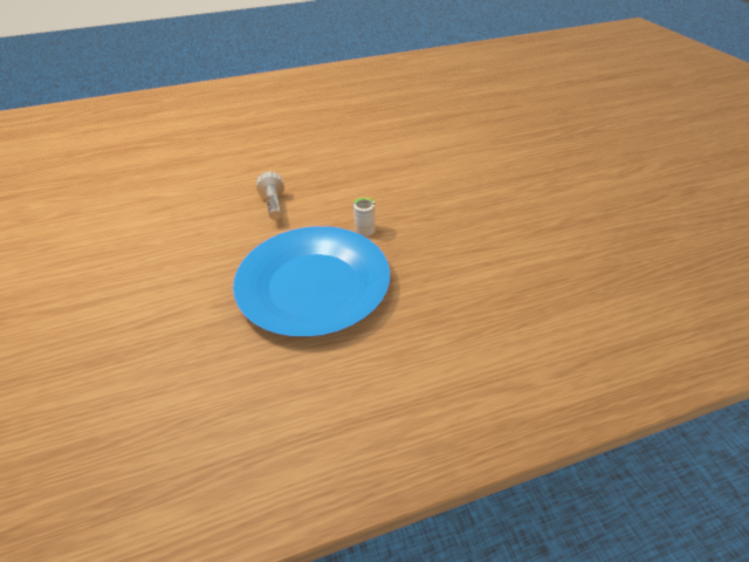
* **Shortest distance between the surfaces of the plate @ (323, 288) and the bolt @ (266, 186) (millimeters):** 43 millimetres
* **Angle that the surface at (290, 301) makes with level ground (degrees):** 0°
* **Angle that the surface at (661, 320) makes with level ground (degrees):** 0°
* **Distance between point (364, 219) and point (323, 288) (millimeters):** 134 millimetres
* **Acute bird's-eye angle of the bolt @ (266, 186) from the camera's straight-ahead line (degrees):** 12°
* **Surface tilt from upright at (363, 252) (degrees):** 68°
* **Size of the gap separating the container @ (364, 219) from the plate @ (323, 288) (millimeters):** 17 millimetres
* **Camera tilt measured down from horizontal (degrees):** 45°
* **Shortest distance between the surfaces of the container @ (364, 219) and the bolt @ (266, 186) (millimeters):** 119 millimetres
